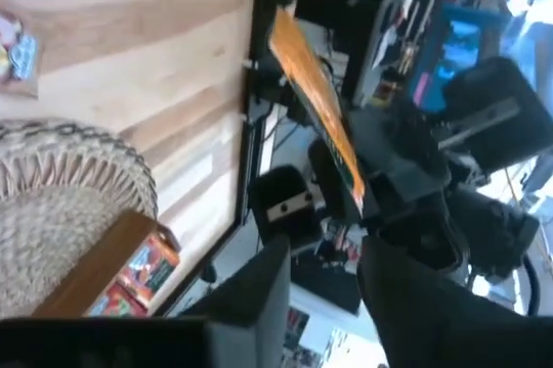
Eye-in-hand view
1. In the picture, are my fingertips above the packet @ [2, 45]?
No.
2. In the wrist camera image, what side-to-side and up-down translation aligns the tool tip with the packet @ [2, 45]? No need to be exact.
9 inches left and 3 inches up, roughly.
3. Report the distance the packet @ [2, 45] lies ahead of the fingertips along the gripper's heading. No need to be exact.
The packet @ [2, 45]: 6 inches.
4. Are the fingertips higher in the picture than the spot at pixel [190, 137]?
No.
